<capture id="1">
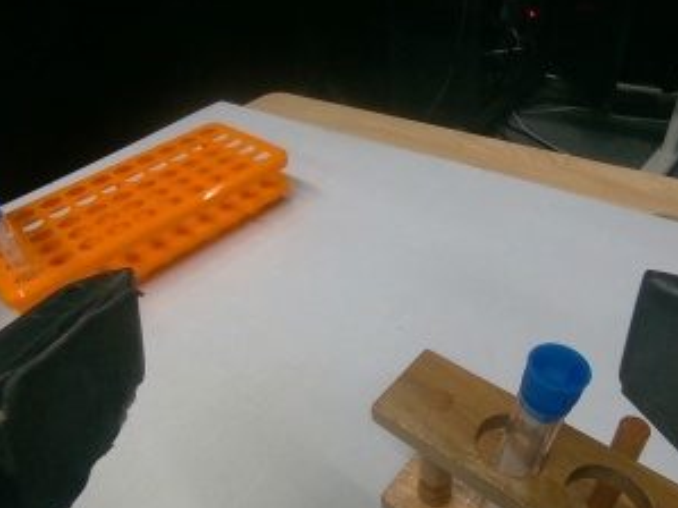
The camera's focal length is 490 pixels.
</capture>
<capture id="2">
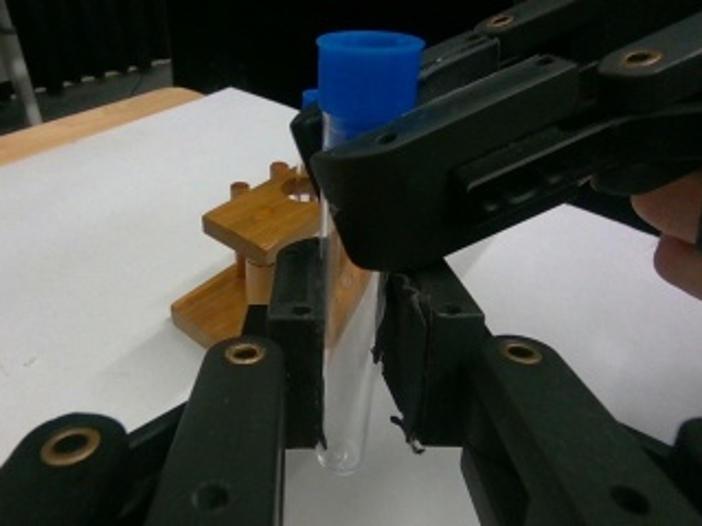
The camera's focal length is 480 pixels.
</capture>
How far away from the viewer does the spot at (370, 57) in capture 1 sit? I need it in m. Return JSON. {"value_m": 1.644}
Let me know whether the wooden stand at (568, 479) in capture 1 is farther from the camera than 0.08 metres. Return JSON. {"value": true}
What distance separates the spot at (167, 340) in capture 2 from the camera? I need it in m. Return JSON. {"value_m": 0.244}
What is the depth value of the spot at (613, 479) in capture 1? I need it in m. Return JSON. {"value_m": 0.151}
